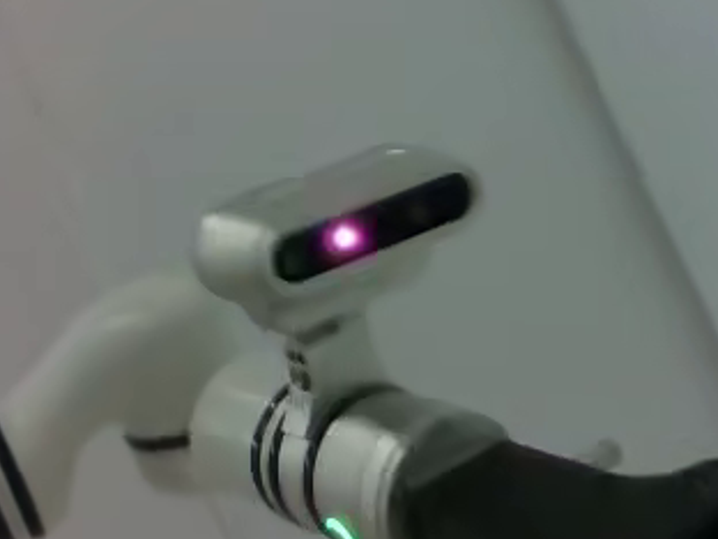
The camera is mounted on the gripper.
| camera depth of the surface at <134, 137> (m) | 0.912 |
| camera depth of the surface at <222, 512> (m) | 0.892 |
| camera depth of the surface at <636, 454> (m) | 0.968 |
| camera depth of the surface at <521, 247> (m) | 0.967 |
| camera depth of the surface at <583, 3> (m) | 0.977 |
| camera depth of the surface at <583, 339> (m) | 0.970 |
